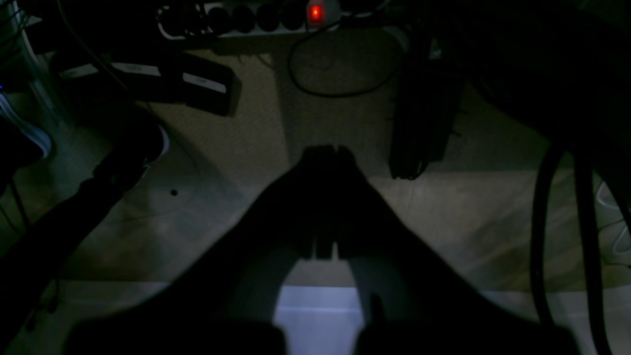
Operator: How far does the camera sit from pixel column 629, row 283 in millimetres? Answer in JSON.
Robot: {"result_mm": 1139}
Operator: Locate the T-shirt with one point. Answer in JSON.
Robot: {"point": null}
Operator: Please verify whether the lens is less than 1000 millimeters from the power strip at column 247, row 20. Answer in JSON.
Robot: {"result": true}
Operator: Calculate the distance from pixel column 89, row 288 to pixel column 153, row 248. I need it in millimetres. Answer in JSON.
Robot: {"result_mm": 510}
